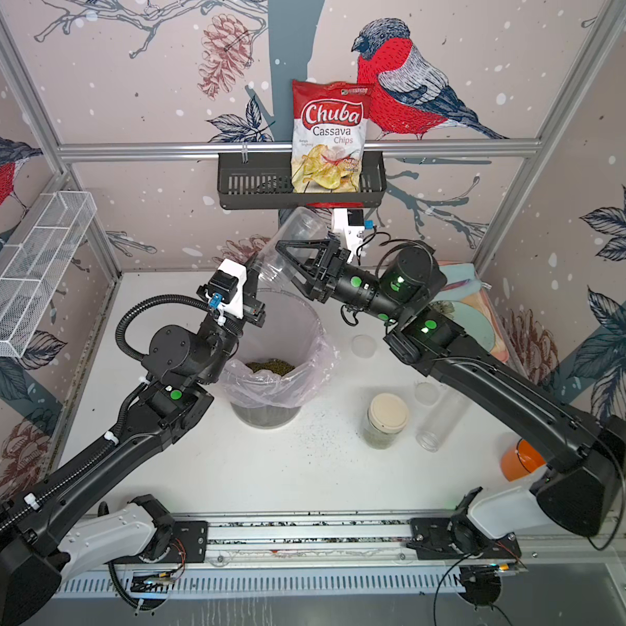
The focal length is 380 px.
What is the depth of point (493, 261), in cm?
121.2
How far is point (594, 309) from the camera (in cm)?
82.3
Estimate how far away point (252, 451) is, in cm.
87.3
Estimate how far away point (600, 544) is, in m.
0.742
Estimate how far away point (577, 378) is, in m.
0.876
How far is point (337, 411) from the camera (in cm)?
93.2
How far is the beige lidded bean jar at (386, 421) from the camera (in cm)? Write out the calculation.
Actual size ≈ 7.9 cm
Edge pixels: (366, 417), (406, 425)
Apparent size = √((406 − 366)² + (425 − 417)²) = 41 px
Distance from the camera = focal length × actual size ÷ apparent size = 380 × 7.9 ÷ 41 = 73.2 cm
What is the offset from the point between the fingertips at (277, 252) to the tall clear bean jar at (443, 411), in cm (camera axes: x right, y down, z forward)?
40.3, 34.2, 33.7
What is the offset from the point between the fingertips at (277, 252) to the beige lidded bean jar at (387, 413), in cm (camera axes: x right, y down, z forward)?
22.4, 30.3, 18.9
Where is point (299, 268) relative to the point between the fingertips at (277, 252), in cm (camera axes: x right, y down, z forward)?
3.1, 2.9, -5.3
